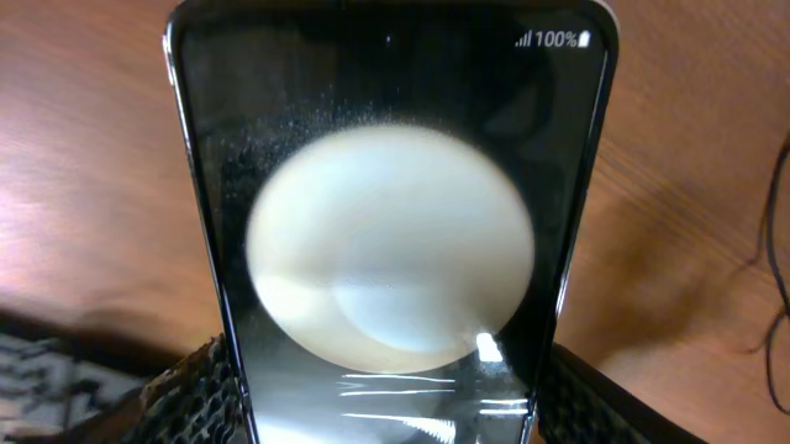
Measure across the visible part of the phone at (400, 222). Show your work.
Physical span: about 7.0 cm
Edge pixels: (202, 221), (577, 223)
Span in pixels = sqrt((577 - 202)^2 + (223 - 221)^2) = 375 px
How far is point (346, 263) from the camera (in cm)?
7.9
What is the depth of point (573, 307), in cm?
42.2
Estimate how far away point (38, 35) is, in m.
0.289
